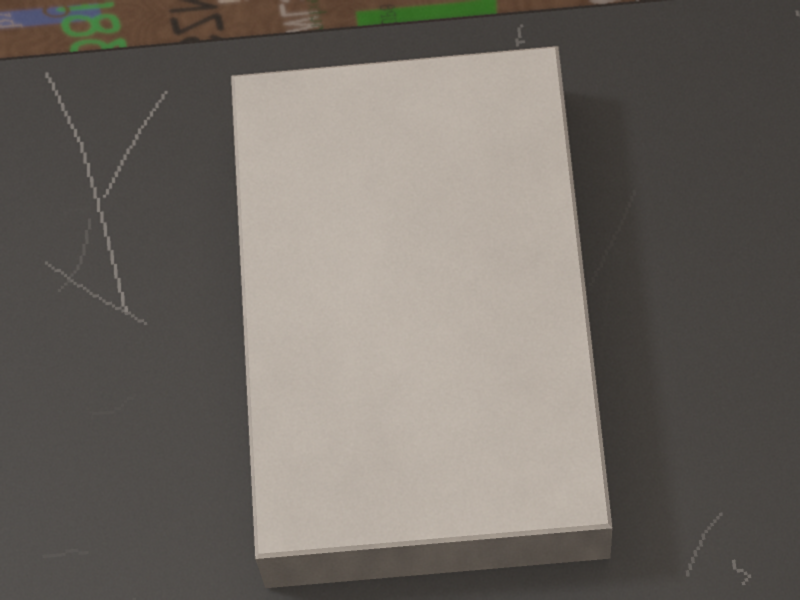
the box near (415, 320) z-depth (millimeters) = 534
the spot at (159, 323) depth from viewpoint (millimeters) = 561
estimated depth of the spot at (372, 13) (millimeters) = 1057
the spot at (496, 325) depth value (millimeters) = 533
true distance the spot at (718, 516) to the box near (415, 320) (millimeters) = 77
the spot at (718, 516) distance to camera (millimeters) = 535
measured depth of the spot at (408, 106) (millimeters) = 556
